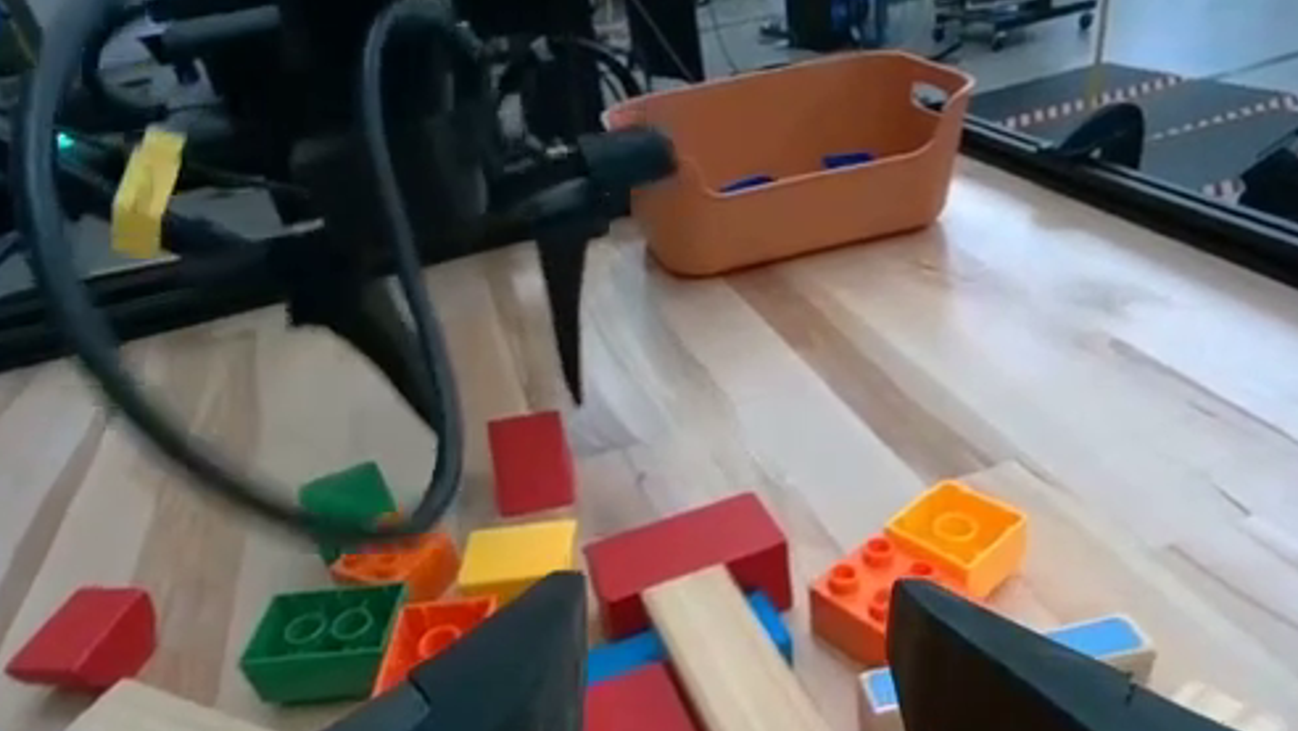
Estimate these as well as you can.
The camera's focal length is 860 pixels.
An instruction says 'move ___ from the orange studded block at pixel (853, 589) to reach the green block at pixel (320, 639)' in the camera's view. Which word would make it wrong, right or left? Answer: Right.
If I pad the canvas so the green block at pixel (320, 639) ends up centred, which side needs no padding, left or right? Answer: Right.
